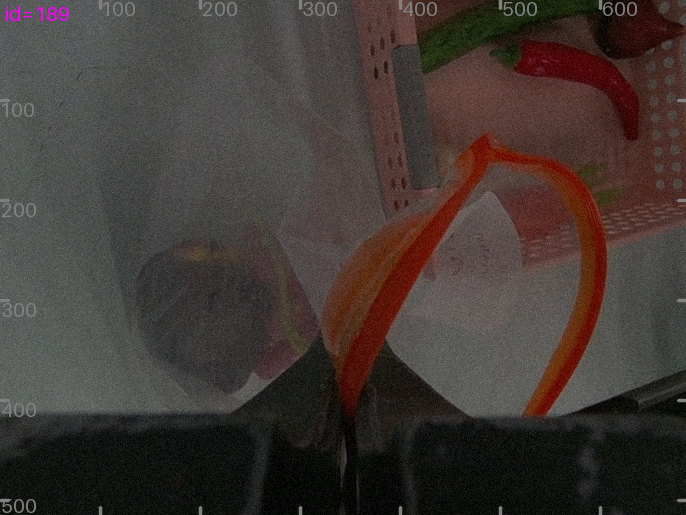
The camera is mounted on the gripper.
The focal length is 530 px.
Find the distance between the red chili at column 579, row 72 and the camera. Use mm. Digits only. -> 410
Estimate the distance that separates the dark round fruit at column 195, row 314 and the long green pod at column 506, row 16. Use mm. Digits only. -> 300
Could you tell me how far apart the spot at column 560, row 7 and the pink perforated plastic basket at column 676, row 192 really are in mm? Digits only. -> 190
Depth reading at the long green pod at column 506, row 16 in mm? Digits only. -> 371
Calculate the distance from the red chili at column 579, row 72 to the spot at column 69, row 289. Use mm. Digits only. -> 398
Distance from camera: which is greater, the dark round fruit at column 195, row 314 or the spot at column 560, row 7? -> spot at column 560, row 7
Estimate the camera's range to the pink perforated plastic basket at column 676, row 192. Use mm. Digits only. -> 442
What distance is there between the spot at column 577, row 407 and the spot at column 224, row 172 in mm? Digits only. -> 375
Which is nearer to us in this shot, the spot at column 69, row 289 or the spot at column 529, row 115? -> spot at column 69, row 289
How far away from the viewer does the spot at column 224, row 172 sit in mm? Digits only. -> 334
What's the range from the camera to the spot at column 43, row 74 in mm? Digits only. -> 290
